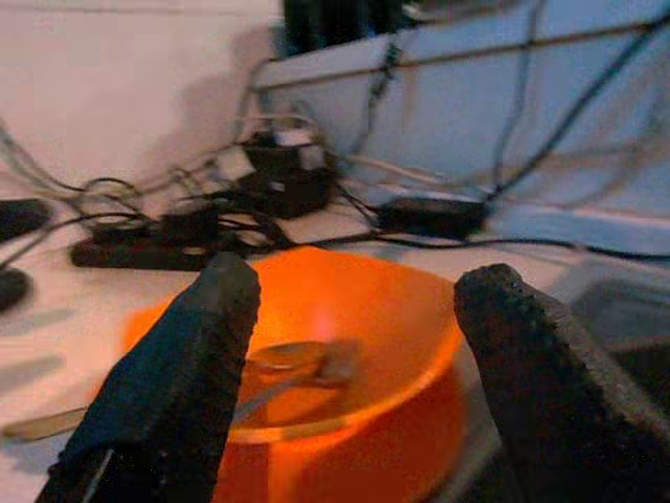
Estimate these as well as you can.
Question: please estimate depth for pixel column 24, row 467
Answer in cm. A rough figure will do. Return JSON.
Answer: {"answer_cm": 25}

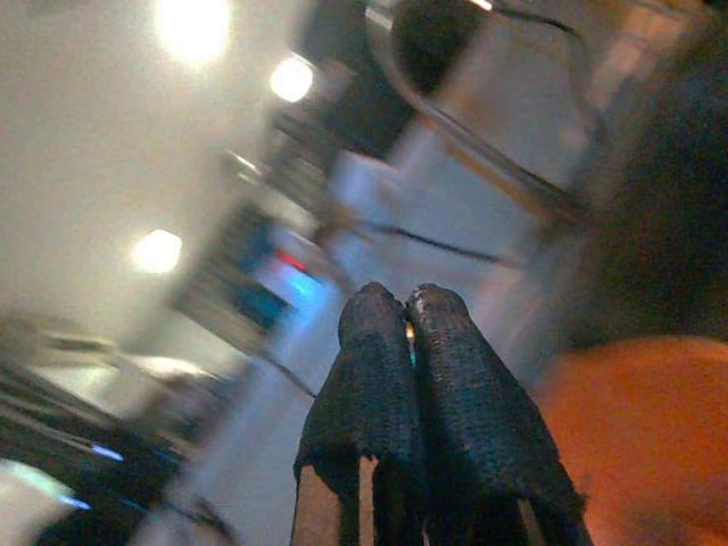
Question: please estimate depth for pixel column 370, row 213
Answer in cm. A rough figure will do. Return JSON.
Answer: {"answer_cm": 55}

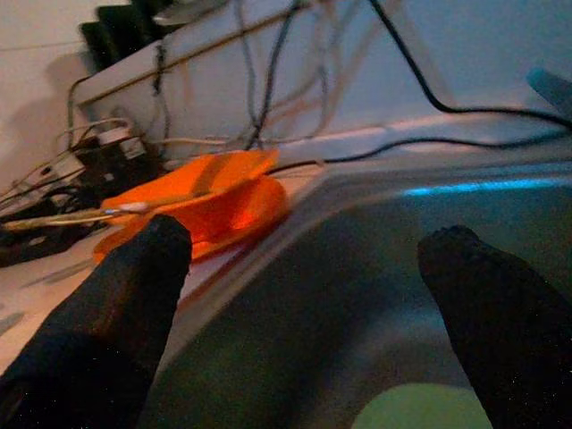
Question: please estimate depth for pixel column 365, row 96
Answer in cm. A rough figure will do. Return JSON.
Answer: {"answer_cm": 42}

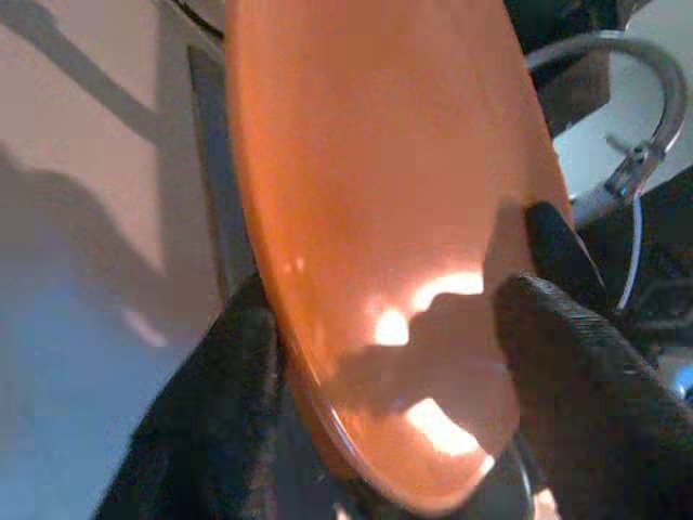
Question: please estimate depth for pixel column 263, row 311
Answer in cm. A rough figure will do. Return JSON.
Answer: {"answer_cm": 8}

